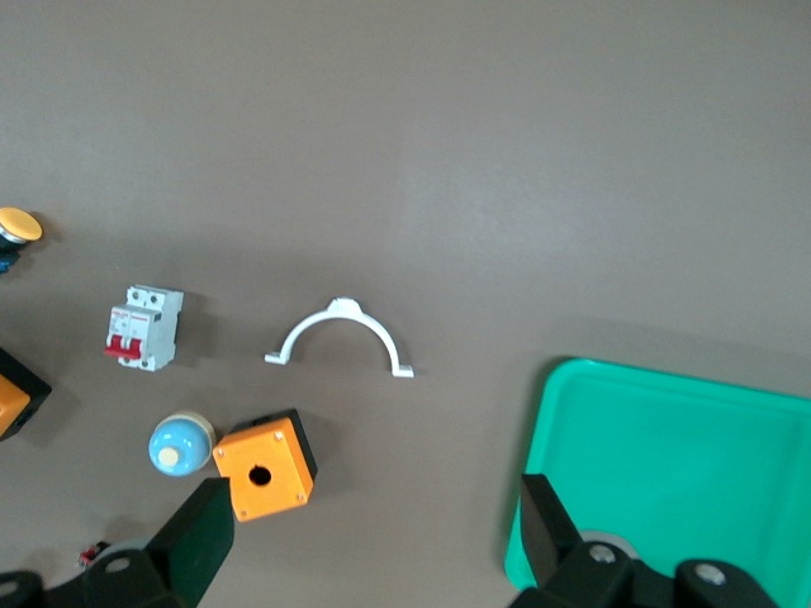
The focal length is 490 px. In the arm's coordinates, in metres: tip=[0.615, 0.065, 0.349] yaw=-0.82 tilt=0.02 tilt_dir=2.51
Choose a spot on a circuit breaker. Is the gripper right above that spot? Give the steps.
Circuit breaker: pixel (142, 332)
Going straight down, the gripper lands at: (400, 323)
Error right in the image ≈ -0.234 m
Error up in the image ≈ 0.004 m
Image right, in the arm's axes = (cos(yaw), sin(yaw)) = (cos(-0.82), sin(-0.82)) = (0.682, -0.731)
Image up, in the arm's axes = (-sin(yaw), cos(yaw)) = (0.731, 0.682)
Move = error right * image right + error up * image up = -0.234 * (0.682, -0.731) + 0.004 * (0.731, 0.682) = (-0.157, 0.174) m
Goal = tip + move = (0.615, 0.065) + (-0.157, 0.174) = (0.458, 0.239) m
Length of the move = sqrt((-0.157)^2 + 0.174^2) = 0.234 m
Lined up (within 0.02 m)? 0.234 >= 0.02, so no
